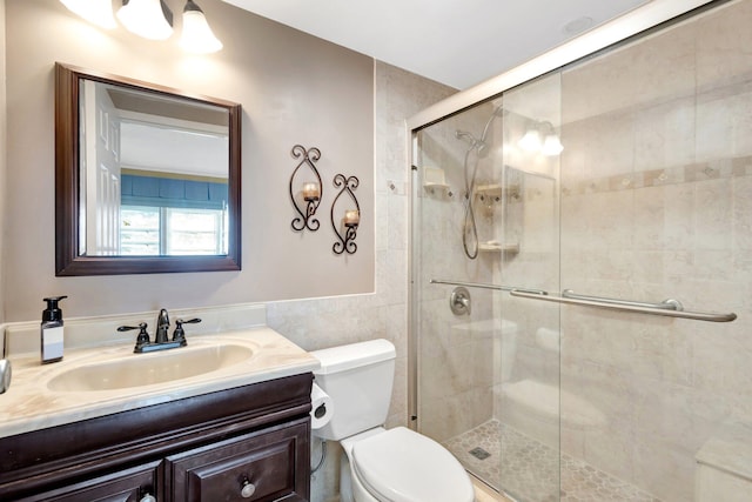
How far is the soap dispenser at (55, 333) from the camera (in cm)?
101.5
